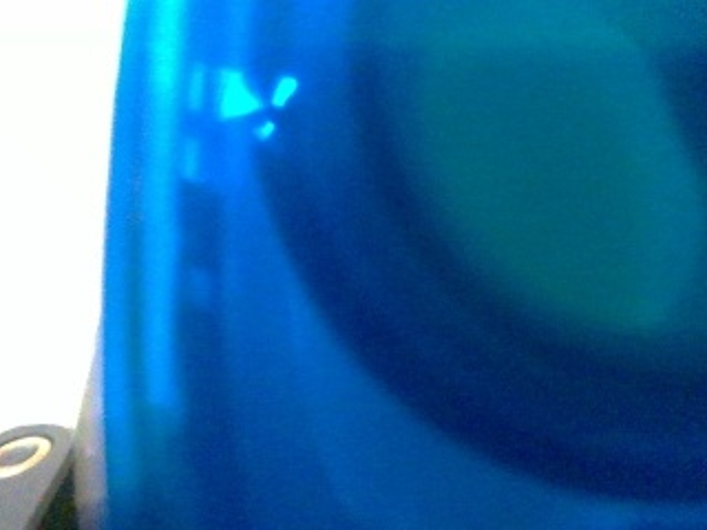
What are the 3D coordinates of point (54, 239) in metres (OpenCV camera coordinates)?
(-0.157, -0.013, 0.259)

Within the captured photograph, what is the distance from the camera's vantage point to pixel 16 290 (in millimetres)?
255

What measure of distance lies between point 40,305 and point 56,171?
7.5 cm

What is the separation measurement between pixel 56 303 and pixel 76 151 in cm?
8.5

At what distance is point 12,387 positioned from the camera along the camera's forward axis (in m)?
0.24

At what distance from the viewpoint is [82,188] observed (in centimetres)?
26.4

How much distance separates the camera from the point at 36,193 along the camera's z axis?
0.27 m

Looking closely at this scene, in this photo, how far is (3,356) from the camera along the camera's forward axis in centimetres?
24.7

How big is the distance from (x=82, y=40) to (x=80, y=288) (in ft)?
0.49

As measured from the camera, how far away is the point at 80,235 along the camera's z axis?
25.7cm

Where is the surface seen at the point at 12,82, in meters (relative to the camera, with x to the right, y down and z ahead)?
(-0.199, -0.107, 0.290)

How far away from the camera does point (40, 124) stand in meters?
0.28

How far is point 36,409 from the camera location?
0.778 ft

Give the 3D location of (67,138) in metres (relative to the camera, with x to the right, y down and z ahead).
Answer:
(-0.158, -0.071, 0.274)

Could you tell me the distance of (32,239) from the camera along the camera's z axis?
0.26 meters
